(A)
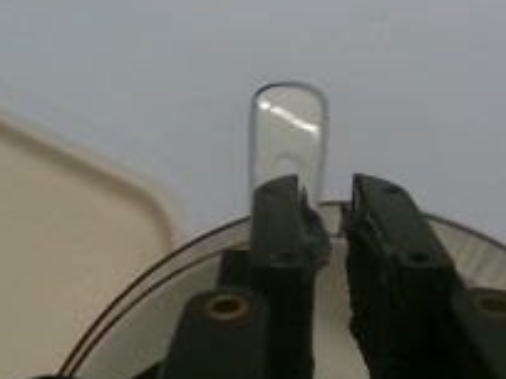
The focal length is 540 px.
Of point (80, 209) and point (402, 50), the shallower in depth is point (80, 209).
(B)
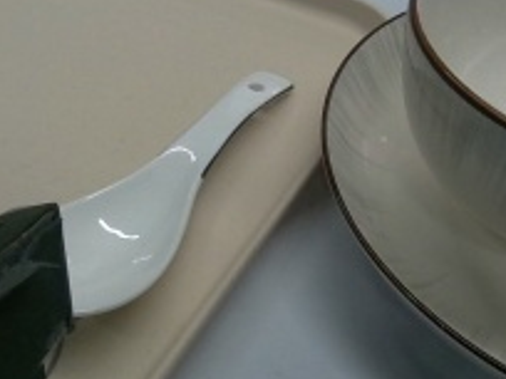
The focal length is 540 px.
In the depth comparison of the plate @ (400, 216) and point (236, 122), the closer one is the plate @ (400, 216).
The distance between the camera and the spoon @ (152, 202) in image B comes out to 0.178 m.
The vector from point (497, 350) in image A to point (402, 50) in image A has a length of 0.219 m.
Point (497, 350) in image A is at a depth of 0.061 m.
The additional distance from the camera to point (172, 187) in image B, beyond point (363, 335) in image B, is 0.024 m.
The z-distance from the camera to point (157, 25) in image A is 0.277 m.
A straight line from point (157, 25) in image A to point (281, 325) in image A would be 0.230 m long.
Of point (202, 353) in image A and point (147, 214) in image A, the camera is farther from point (147, 214) in image A.
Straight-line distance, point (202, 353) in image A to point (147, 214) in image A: 0.156 m.
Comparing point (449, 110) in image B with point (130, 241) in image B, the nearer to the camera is point (449, 110) in image B.
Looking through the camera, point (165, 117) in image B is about 0.219 m away.
